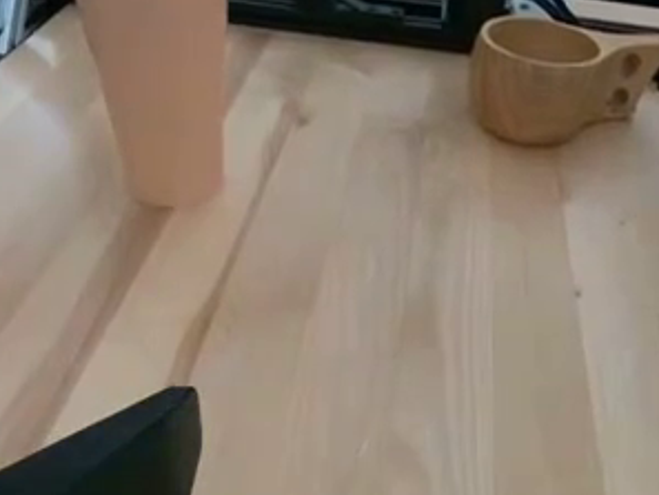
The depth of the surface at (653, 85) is 23.8 in.
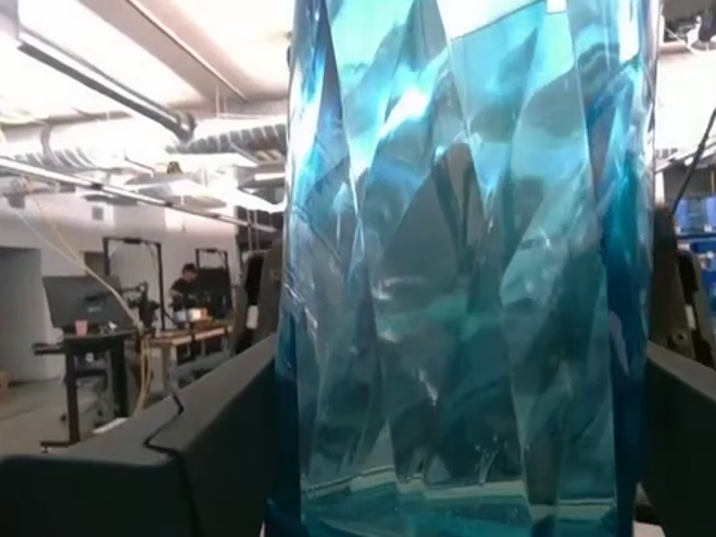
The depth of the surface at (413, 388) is 2.9 in.
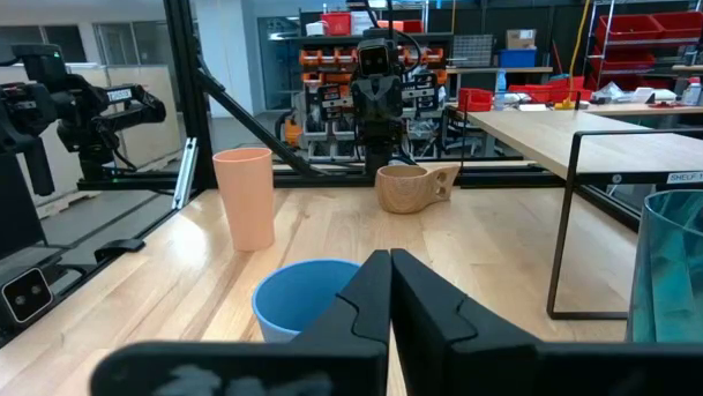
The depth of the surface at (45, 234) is 103.8 in.
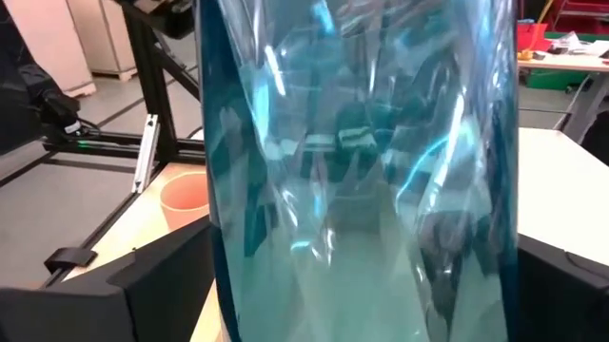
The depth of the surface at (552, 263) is 2.6 in.
